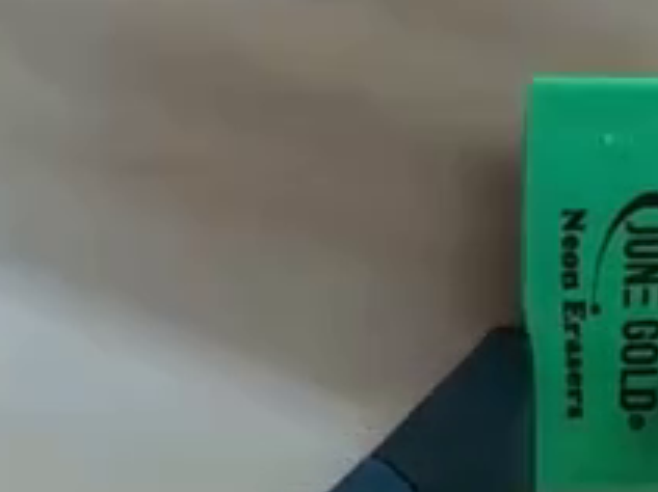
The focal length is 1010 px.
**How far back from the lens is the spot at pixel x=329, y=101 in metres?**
0.110

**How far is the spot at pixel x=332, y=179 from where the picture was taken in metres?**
0.112

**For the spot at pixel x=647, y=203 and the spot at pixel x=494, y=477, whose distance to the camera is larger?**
spot at pixel x=647, y=203

